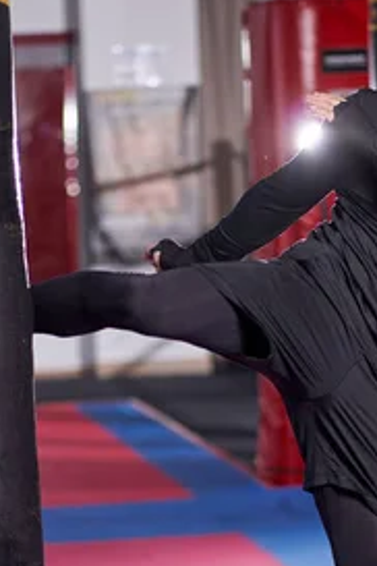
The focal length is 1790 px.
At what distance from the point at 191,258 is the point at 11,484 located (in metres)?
0.76

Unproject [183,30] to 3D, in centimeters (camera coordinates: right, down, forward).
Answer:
(-4, -182, 1305)

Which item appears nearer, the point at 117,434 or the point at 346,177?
the point at 346,177

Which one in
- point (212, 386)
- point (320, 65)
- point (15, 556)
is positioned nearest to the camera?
point (15, 556)

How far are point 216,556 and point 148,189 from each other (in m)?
6.60

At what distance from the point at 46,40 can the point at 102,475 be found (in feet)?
16.3

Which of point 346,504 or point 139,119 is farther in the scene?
point 139,119

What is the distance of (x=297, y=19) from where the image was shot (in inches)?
304

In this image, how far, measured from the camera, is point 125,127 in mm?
12940

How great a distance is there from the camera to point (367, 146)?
11.3 feet

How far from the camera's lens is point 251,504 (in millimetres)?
7772

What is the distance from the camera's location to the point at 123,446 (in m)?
9.68

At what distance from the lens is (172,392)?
12.1 meters

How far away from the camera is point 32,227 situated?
12928 mm

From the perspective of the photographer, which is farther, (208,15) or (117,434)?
(208,15)

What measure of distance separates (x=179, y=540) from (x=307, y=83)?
206cm

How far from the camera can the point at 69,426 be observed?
34.6 feet

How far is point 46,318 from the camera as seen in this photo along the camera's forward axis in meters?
3.37

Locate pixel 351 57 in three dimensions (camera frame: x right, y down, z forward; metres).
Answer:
(0.70, -0.97, 7.75)

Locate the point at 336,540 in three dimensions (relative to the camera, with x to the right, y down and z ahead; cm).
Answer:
(30, 51, 357)

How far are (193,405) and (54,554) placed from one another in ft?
15.1

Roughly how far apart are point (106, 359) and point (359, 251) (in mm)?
9680

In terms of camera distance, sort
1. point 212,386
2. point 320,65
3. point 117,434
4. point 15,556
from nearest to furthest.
1. point 15,556
2. point 320,65
3. point 117,434
4. point 212,386
